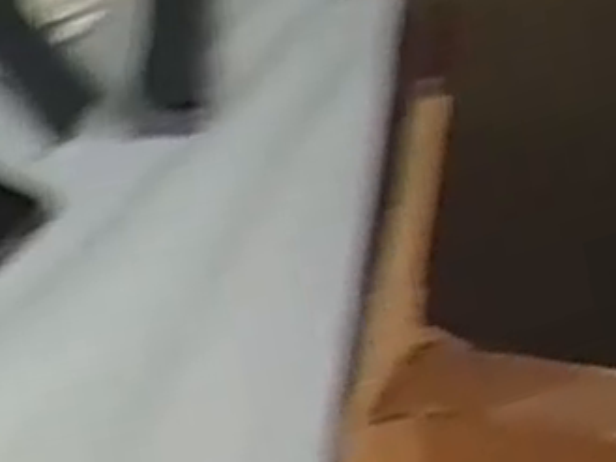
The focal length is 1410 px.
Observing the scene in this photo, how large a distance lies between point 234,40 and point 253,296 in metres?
0.214

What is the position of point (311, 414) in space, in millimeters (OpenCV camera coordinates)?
(2, 85, 658)

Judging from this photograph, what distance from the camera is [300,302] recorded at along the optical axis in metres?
0.709

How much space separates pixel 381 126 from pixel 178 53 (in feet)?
0.456

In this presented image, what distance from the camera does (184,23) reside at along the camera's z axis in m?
0.876

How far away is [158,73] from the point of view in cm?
84.6

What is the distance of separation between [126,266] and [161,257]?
0.019 metres

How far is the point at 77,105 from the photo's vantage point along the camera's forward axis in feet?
2.733

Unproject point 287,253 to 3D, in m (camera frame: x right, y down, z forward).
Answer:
(-0.011, 0.012, 0.739)

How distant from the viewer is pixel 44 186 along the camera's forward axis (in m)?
0.795

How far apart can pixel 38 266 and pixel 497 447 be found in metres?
0.431

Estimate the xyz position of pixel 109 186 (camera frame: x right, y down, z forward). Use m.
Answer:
(-0.112, -0.025, 0.792)

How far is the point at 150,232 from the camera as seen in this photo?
763mm

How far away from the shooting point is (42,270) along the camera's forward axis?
74.3 cm

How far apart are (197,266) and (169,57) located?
6.86 inches

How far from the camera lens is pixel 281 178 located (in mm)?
781

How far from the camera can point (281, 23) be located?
0.873m

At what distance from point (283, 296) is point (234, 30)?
0.740 ft
